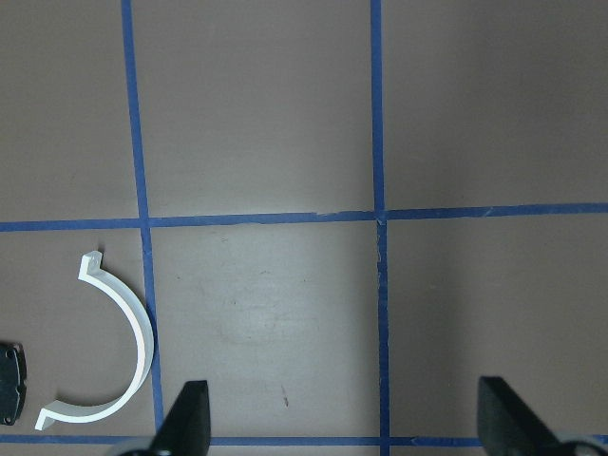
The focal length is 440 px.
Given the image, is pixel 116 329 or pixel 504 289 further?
pixel 116 329

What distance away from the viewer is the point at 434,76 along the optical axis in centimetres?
41.6

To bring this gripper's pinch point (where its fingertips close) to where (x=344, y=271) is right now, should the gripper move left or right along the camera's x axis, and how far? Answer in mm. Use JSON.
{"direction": "right", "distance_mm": 26}

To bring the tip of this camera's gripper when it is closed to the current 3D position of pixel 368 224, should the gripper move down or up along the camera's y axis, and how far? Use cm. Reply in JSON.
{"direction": "up", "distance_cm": 6.3}

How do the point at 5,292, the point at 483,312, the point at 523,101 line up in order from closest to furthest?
the point at 523,101
the point at 483,312
the point at 5,292

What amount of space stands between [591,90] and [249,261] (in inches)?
14.34

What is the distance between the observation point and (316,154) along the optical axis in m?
0.432

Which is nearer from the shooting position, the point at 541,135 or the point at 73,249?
the point at 541,135

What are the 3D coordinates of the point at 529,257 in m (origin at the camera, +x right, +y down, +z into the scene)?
(0.218, 0.028, 0.431)

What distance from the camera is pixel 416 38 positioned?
41.2 centimetres

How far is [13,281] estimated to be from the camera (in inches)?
18.44

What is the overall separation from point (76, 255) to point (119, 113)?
6.05 inches

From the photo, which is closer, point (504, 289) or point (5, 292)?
point (504, 289)

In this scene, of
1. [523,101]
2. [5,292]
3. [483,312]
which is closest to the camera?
[523,101]

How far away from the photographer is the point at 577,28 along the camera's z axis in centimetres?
40.3

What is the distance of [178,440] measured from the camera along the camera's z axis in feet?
0.366

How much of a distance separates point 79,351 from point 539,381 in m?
0.482

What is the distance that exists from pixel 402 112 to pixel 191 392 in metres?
0.353

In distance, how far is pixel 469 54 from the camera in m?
0.411

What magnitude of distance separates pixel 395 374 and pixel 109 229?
0.331m

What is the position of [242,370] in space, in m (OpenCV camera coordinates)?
(-0.067, 0.148, 0.464)

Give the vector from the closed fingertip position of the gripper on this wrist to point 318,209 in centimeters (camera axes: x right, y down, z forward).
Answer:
(0.0, -7.8, 27.8)

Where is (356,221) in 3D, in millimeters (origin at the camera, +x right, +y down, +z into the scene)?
(50, -8, 437)

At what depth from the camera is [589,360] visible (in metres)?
0.440

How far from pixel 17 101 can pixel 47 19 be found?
87 mm

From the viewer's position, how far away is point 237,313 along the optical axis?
457mm

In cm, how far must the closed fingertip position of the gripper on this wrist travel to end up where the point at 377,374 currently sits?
31.5
